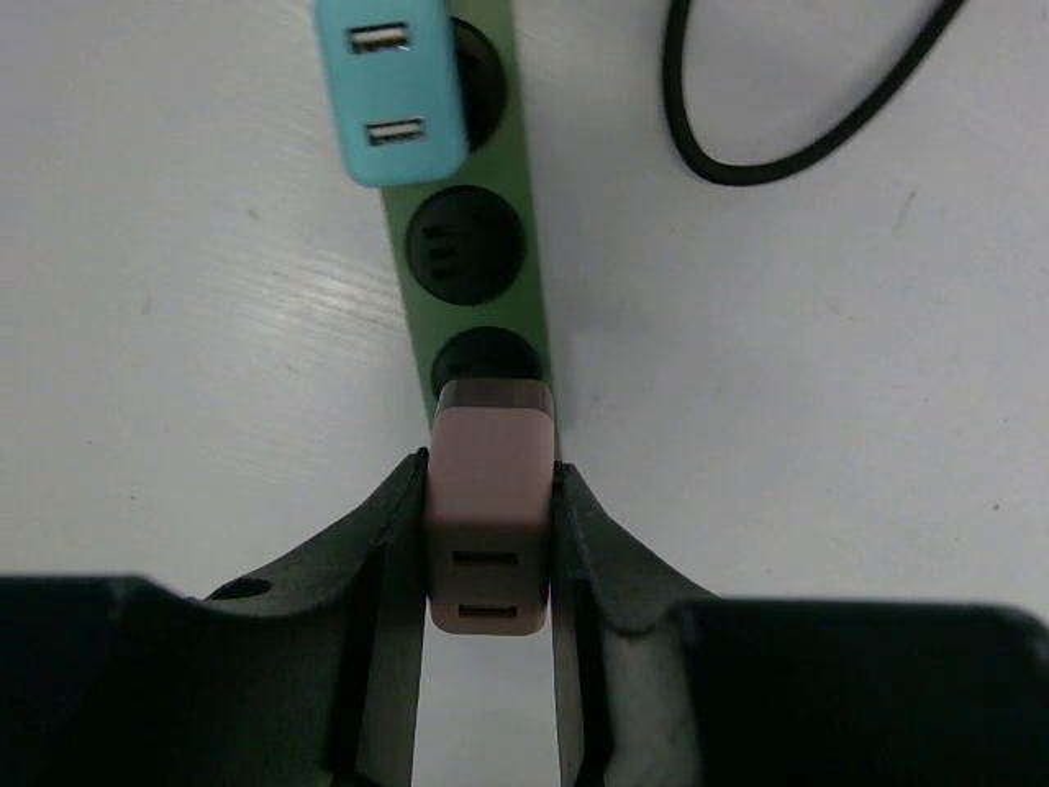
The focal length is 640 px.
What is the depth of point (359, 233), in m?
0.223
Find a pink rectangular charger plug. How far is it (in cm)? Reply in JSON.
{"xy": [489, 459], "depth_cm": 13.2}
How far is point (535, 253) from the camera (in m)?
0.203
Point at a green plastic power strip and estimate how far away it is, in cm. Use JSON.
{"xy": [476, 248], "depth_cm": 19.9}
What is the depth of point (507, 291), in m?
0.208
